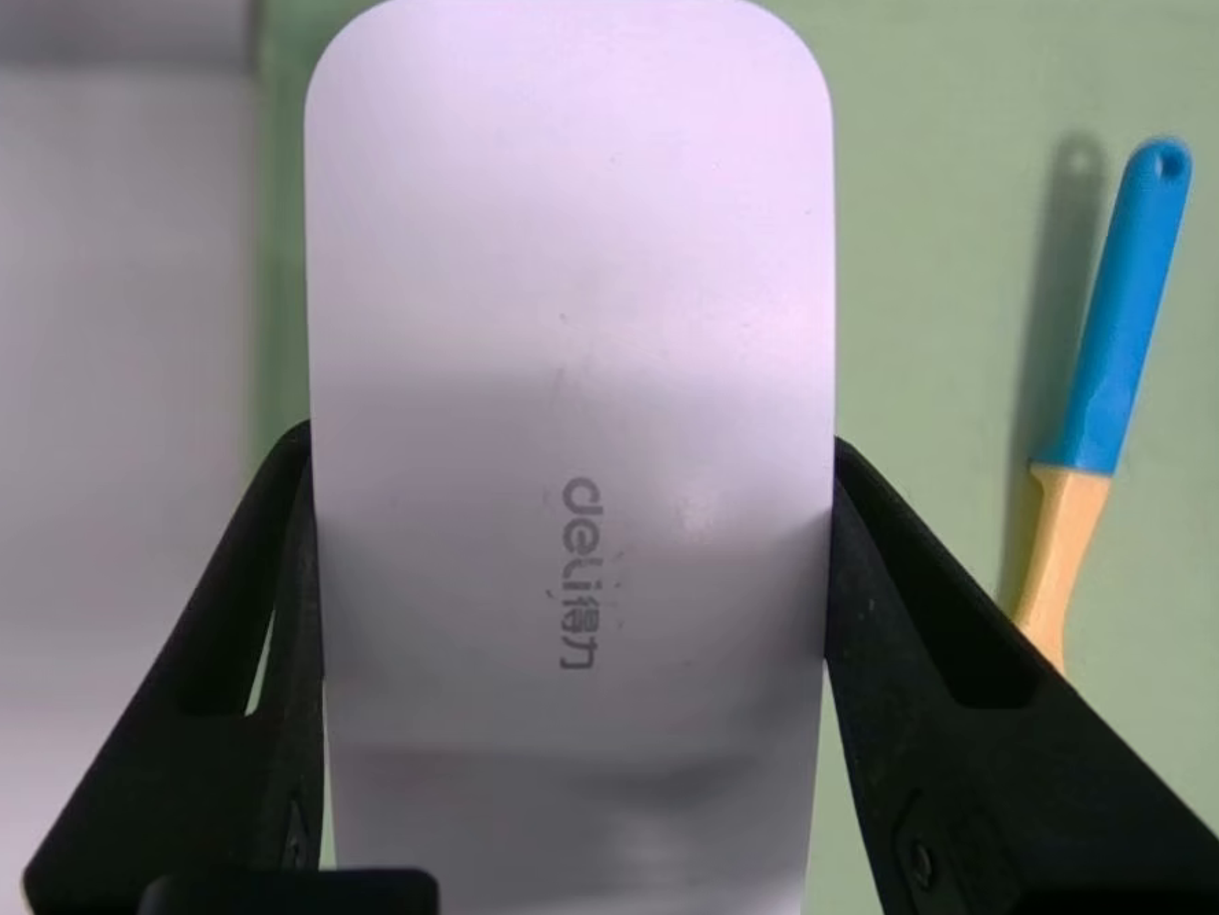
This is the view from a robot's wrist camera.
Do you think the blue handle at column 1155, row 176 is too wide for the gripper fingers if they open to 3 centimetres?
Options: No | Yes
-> No
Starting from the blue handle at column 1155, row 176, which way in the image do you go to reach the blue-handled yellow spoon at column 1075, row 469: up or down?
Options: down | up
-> down
